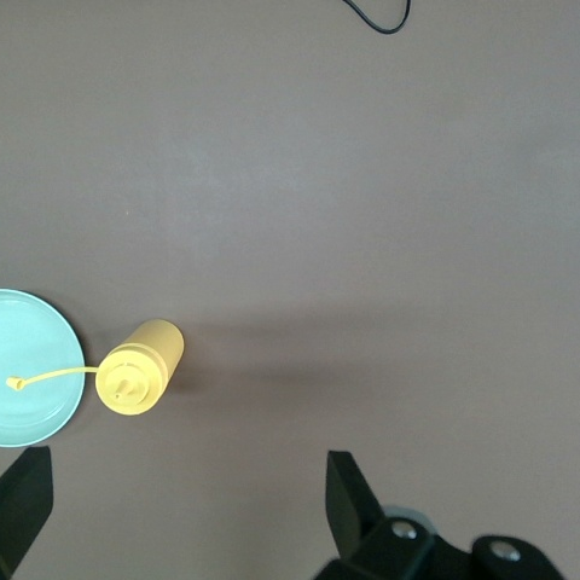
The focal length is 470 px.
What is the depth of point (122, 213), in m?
0.569
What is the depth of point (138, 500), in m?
0.607
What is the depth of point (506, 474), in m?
0.591
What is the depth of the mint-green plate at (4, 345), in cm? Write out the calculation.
True size ≈ 19.7 cm
Opposite edges: (4, 289), (4, 446)
Size in pixels = 446 − 289 = 157 px
Distance = focal length × true size / size in pixels = 470 × 19.7 / 157 = 59.0 cm
